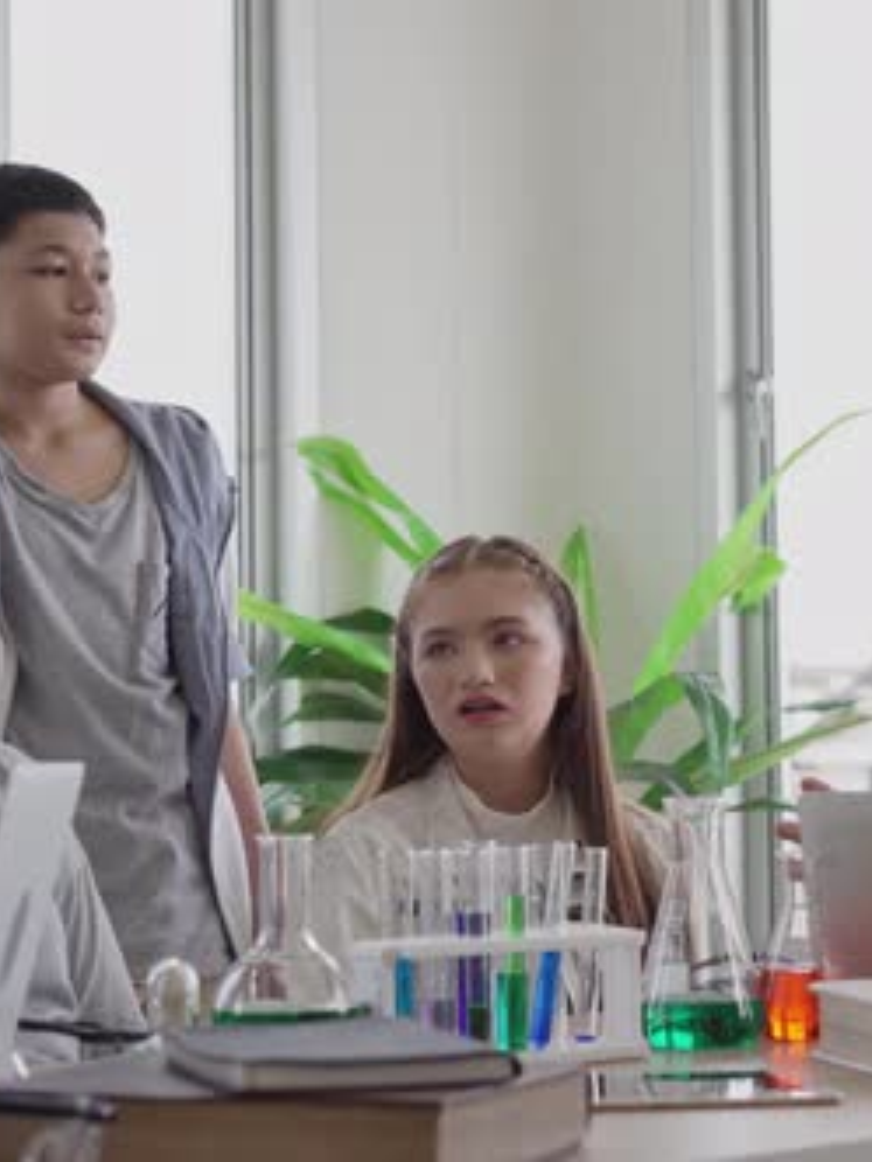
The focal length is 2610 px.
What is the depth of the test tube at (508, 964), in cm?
197.6
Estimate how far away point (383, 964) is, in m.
2.021
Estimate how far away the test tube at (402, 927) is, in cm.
195.9
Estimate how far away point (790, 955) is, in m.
2.139
